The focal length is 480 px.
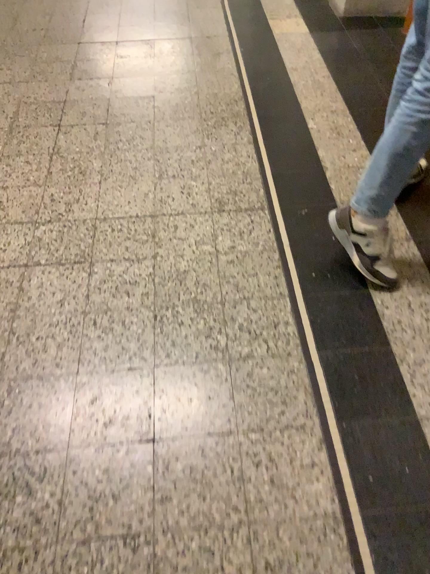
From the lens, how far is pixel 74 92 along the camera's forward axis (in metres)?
2.24

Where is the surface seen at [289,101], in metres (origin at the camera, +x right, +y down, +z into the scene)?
(0.34, -0.82, 2.17)

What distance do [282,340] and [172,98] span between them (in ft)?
4.56

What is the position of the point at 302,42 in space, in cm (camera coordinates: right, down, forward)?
(48, -128, 256)

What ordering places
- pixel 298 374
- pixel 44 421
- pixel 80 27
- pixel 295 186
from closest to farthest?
pixel 44 421, pixel 298 374, pixel 295 186, pixel 80 27

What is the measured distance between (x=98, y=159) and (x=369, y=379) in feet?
4.29

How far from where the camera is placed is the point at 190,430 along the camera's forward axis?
1150 mm

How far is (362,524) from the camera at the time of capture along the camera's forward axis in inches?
39.8

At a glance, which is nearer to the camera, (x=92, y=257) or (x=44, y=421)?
(x=44, y=421)

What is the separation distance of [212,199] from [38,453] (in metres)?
1.00

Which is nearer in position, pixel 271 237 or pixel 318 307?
pixel 318 307

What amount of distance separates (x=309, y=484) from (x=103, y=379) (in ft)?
1.87

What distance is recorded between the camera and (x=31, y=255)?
1.54m

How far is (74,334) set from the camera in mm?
1334

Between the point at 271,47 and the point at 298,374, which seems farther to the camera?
the point at 271,47

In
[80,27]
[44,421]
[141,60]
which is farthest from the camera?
[80,27]

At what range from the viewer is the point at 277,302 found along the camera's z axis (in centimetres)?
140

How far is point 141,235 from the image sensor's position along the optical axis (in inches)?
62.9

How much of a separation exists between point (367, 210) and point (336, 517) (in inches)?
31.1

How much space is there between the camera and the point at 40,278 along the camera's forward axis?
58.0 inches

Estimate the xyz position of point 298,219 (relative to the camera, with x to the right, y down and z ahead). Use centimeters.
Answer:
(29, -21, 164)

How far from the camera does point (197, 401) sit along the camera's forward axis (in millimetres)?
1200

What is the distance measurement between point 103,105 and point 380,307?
1530 mm
